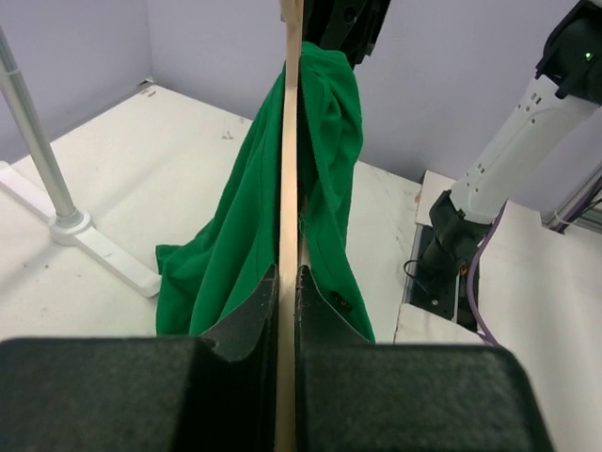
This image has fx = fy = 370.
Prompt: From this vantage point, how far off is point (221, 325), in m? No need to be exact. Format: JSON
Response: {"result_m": 0.09}

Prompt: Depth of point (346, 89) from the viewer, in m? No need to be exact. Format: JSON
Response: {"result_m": 0.23}

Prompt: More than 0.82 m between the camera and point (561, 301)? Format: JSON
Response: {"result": false}

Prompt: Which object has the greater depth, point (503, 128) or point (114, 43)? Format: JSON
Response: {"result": "point (114, 43)"}

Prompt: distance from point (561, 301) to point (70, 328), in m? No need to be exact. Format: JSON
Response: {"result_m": 0.78}

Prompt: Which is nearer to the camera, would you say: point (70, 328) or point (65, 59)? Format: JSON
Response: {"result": "point (70, 328)"}

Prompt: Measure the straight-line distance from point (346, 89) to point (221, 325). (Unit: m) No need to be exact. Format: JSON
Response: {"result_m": 0.19}

